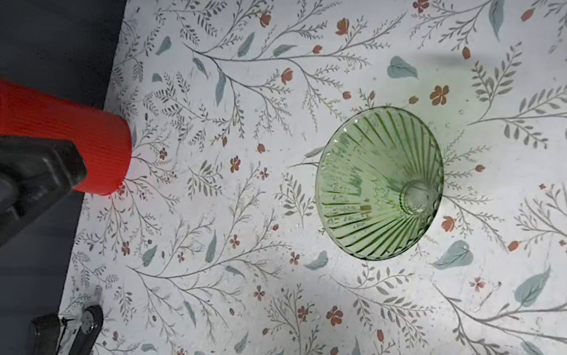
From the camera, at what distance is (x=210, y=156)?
501 mm

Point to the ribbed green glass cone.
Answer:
(378,183)

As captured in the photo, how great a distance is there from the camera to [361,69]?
15.09 inches

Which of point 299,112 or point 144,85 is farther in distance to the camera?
point 144,85

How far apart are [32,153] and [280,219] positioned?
27.8 cm

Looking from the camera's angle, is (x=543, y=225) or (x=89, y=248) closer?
(x=543, y=225)

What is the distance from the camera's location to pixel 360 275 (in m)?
0.344

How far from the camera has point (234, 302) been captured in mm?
438

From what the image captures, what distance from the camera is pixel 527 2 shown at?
290mm

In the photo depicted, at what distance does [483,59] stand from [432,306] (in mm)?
189

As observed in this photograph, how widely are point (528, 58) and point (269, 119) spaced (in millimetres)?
257

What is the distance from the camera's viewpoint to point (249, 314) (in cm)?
42.1

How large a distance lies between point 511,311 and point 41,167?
0.898 ft

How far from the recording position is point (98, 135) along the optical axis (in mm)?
579

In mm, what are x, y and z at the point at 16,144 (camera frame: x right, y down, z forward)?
(-80, -8, 152)

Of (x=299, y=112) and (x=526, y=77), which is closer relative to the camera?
(x=526, y=77)

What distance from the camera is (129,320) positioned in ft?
1.805

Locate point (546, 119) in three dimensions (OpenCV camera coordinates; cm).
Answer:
(19.0, -4.1, 26.5)
